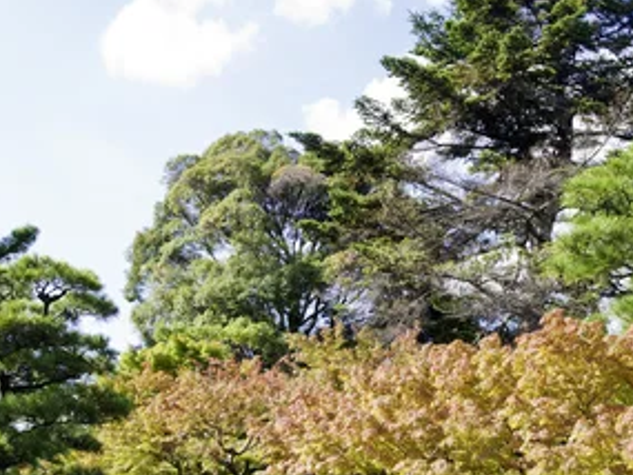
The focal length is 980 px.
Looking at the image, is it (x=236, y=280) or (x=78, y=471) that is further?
(x=236, y=280)

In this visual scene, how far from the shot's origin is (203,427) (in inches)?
564

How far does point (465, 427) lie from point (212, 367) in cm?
745

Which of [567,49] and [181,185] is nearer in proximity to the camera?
[567,49]

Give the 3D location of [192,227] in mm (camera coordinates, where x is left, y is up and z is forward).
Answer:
(4564, 349, 35963)

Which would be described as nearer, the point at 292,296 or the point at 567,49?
the point at 567,49

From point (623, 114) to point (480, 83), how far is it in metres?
3.26

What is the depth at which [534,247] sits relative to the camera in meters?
21.7

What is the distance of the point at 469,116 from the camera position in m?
23.3

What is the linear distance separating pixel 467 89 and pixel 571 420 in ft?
48.0

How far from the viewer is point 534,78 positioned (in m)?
22.7

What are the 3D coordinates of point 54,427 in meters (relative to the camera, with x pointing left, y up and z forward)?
(3.15, -2.29, 11.66)

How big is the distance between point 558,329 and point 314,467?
10.6ft

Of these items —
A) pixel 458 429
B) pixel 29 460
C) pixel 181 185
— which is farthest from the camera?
pixel 181 185

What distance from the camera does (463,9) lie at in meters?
23.9

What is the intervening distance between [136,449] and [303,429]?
427 cm

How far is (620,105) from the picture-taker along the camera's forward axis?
71.0 feet

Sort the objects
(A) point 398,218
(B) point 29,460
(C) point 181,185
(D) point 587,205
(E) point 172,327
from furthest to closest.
1. (C) point 181,185
2. (E) point 172,327
3. (A) point 398,218
4. (D) point 587,205
5. (B) point 29,460

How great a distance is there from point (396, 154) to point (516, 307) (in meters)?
5.09

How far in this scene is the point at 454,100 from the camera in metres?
22.9

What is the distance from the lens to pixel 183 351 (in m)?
21.4

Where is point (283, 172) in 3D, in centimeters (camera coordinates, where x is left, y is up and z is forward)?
(116, 226, 3422)

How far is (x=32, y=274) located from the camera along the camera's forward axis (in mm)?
12346
